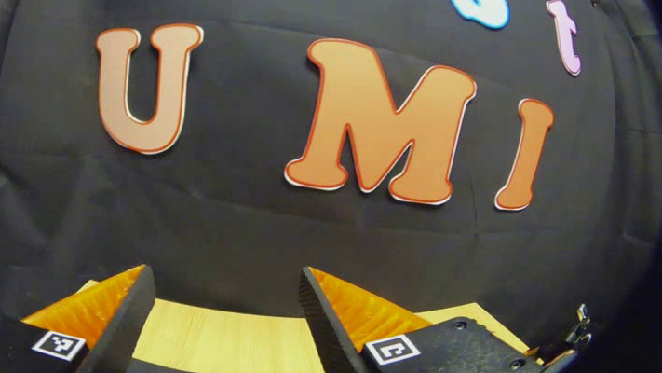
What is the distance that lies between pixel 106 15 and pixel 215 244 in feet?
2.34

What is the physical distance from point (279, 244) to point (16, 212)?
2.387 ft

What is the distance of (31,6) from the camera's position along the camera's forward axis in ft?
1.08

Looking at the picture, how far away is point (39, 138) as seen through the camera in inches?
18.38

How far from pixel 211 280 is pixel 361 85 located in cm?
59.2

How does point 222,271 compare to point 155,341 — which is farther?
point 222,271

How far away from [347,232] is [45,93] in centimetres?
82.6

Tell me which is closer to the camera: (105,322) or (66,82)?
(105,322)

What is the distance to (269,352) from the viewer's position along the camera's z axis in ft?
1.74

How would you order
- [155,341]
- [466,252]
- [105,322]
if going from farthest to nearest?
1. [466,252]
2. [155,341]
3. [105,322]

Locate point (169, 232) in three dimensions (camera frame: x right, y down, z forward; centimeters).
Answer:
(-36.4, 13.5, 61.6)

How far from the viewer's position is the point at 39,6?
0.35 metres

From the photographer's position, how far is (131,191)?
0.60 metres

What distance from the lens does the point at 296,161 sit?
584 millimetres

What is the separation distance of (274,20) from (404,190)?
476 millimetres

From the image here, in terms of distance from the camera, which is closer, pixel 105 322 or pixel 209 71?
pixel 105 322

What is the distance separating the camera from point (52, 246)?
0.54 meters

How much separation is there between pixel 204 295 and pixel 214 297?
2.7 cm

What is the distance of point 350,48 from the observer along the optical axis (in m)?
0.54

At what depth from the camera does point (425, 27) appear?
0.54m

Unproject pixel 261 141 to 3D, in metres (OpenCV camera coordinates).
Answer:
(-0.138, -0.102, 0.574)

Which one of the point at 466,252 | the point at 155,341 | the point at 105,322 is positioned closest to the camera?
the point at 105,322

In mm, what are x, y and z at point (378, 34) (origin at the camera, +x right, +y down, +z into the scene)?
(122, -342, 543)
